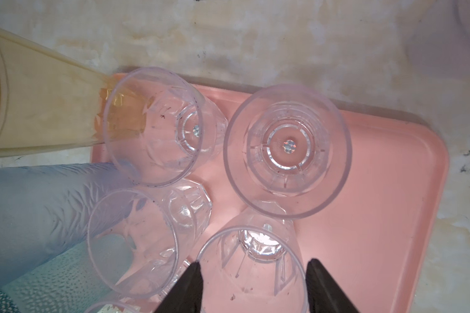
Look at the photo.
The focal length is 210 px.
(1) How far is the pink tray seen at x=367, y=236 beyond where the jaws currently end, along the gripper axis (millimeters)?
Solution: 93mm.
(2) Give the lateral move that would center the gripper on the pink tray. Use millimeters.
Solution: Right 119mm.
